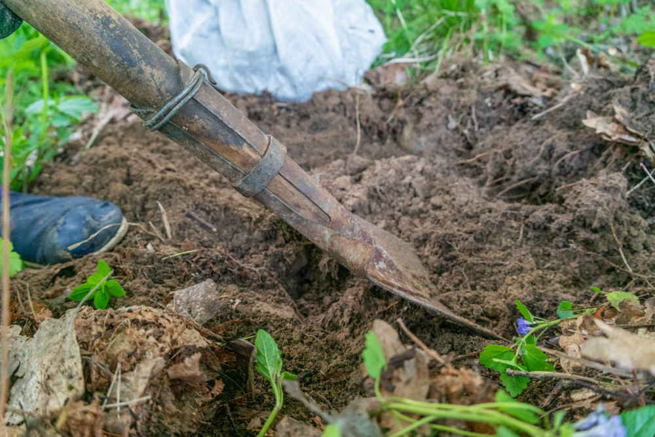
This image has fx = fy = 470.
What is the true 3D distance from the small green seedling @ column 99, row 287 to the small rock @ column 198, row 301 (centimeters)?

roughly 7 cm

What depth does the camera see the small rock @ column 198, row 301 at (centimeters)?

It's 36 cm away.

Could you tell me how long the small rock @ column 198, row 301 is in the real world (centimeters)?

That's around 4 cm.

What gripper opening do I need for the small green seedling @ column 99, row 287 (centimeters)?

Best guess: 3 cm.

Distance from camera: which is greater, the thin stick @ column 553, row 375 or the small green seedling @ column 99, row 287?

I'd go with the small green seedling.

